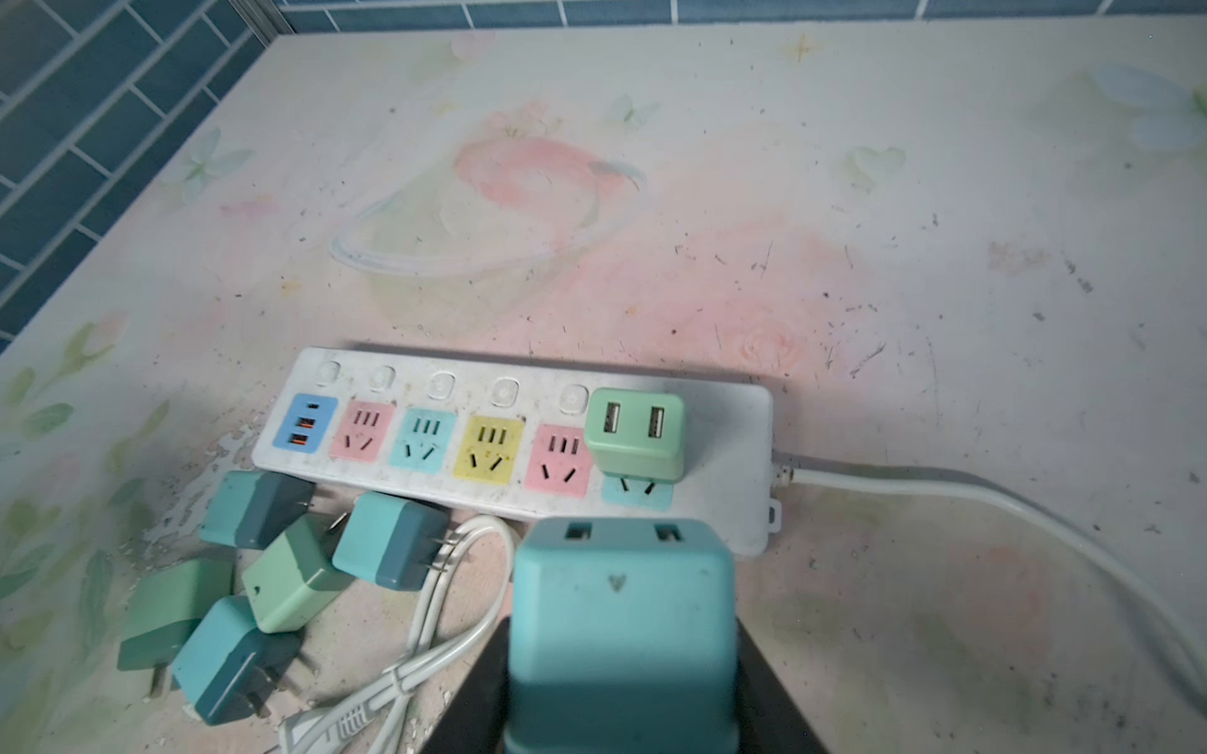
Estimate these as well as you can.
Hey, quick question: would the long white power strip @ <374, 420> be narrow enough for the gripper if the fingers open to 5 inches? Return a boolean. True
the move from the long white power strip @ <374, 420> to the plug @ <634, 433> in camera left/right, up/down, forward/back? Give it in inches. 6.0 inches right, then 0.0 inches down, then 3.3 inches back
